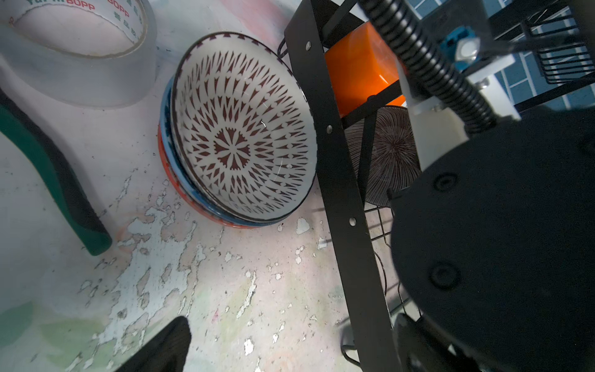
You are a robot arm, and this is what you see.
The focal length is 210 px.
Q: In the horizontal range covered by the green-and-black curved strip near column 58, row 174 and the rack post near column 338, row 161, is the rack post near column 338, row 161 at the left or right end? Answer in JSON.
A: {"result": "right"}
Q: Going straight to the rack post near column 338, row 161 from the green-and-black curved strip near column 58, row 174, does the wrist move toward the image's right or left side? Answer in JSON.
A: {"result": "right"}
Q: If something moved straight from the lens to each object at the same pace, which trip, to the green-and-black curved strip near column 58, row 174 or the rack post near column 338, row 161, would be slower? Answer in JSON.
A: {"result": "the rack post"}
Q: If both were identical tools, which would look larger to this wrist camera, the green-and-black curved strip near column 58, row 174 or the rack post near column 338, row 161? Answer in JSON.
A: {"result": "the green-and-black curved strip"}
